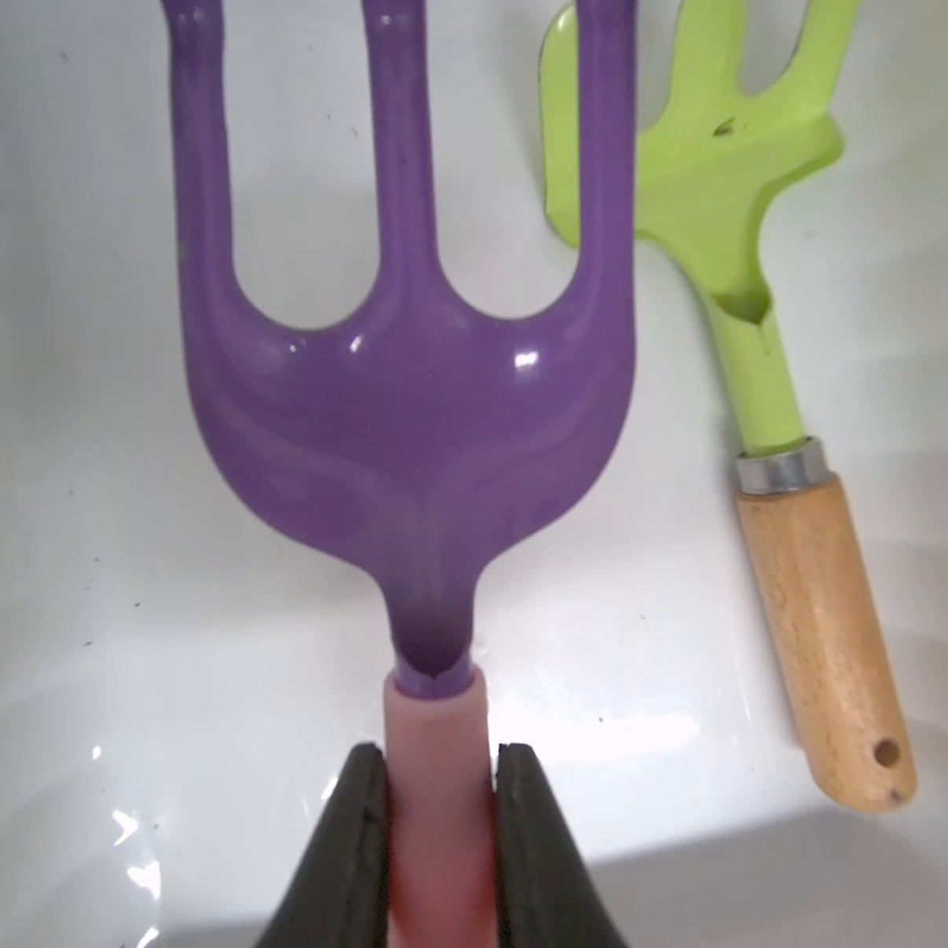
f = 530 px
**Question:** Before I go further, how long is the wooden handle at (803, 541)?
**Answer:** About 77 millimeters.

